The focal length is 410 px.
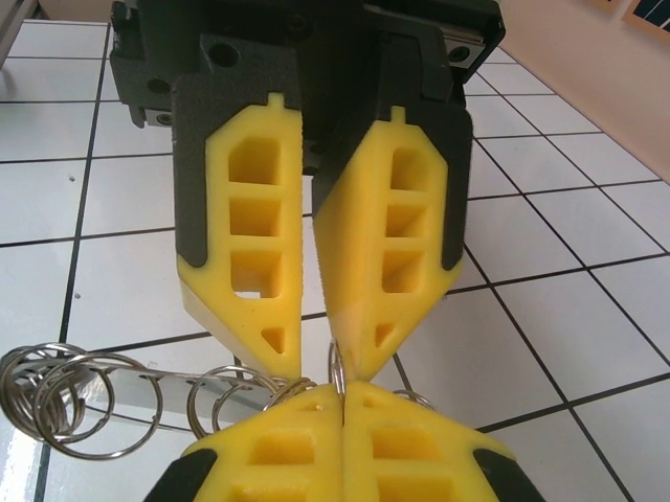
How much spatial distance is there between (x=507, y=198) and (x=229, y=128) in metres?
0.378

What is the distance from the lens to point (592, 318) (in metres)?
0.319

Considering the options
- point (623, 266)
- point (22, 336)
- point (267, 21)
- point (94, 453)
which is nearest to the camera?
point (267, 21)

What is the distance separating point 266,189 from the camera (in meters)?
0.088

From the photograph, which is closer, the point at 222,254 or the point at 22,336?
the point at 222,254

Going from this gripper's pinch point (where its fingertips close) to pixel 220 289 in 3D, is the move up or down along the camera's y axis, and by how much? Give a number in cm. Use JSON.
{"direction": "up", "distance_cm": 2.7}

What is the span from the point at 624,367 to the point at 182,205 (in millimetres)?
329

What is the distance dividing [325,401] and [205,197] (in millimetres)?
47

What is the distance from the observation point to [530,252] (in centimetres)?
36.0

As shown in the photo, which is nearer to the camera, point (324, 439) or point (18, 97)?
point (324, 439)

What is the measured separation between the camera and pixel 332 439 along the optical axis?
0.067 metres

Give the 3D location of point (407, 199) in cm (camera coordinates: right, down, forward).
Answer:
(1.7, -1.3, 9.9)

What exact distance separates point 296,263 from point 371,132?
0.036m

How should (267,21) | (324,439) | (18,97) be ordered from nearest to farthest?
1. (324,439)
2. (267,21)
3. (18,97)

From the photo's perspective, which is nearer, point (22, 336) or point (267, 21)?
point (267, 21)

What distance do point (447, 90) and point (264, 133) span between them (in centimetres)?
4.8

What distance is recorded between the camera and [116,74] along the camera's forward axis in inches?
4.16

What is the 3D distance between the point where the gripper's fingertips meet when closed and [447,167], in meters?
0.062

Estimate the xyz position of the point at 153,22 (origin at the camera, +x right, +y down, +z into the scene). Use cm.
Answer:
(-4.0, -5.1, 9.0)

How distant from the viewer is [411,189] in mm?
106

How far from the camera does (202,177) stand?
0.084 meters

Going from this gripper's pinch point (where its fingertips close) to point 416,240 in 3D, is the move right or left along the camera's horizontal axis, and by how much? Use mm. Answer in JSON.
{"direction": "right", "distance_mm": 18}

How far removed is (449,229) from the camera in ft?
0.336

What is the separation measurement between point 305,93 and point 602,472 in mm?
270

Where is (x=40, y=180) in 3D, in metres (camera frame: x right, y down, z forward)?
(-0.242, -0.062, 0.337)

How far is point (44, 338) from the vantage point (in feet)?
0.814

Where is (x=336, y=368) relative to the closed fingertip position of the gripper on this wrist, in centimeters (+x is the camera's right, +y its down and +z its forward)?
(-0.2, -0.4, 1.6)
